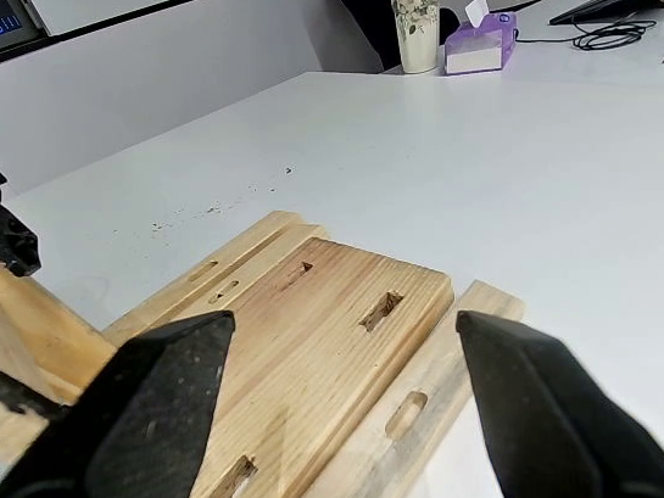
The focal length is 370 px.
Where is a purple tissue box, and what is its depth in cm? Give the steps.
Pixel: (480, 48)
Endpoints: (445, 43), (514, 43)
Size in the image = 514 - 445 = 69 px
Actual size ~ 11.2 cm
Distance = focal length * actual size / size in the image = 370 * 11.2 / 69 = 60.1 cm
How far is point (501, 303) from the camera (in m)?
0.21
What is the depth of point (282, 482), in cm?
15.8
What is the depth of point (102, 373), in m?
0.07
